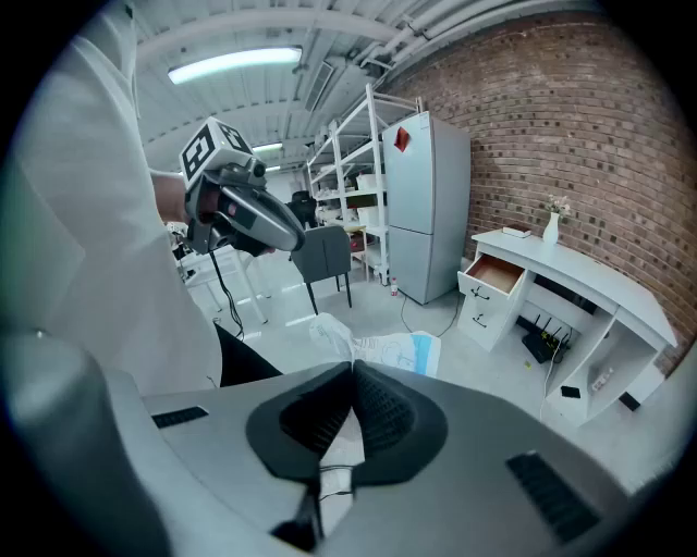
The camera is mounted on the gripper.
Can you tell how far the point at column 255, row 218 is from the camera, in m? approximately 0.16 metres
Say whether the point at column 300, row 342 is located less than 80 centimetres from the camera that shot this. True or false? false
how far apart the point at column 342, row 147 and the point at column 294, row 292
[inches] approximately 102 inches
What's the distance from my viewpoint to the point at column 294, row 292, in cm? approximately 209 centimetres
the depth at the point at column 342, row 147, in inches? approximately 97 inches
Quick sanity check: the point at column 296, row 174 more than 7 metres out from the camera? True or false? false
